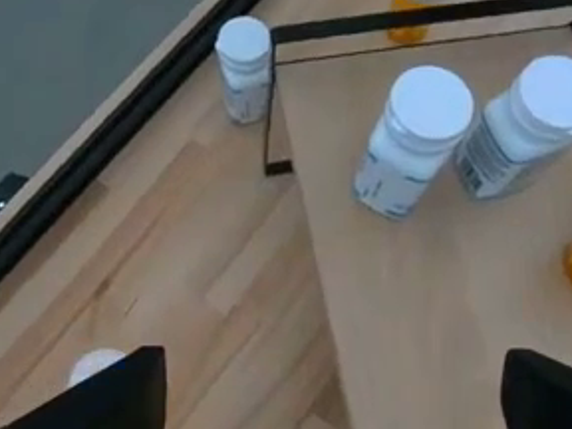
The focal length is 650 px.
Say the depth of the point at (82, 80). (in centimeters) approximately 151.8 centimeters
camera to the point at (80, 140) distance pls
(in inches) approximately 20.8 inches
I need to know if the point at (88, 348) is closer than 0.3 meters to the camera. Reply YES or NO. NO
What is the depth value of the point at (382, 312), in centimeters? approximately 34.7 centimeters
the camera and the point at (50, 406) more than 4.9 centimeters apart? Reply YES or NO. YES
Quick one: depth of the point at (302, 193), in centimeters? approximately 37.1 centimeters
